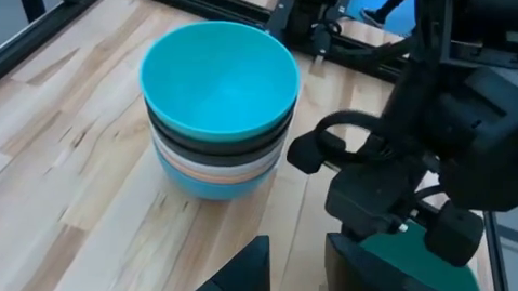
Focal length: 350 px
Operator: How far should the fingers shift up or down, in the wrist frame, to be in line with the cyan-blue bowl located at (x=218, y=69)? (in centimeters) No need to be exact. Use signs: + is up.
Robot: 5
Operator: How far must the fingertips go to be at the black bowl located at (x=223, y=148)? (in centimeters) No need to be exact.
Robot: 21
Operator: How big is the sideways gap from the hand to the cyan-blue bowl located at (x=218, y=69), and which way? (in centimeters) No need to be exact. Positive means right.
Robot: -6
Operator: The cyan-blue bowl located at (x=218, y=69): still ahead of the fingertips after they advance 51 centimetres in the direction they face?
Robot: nope
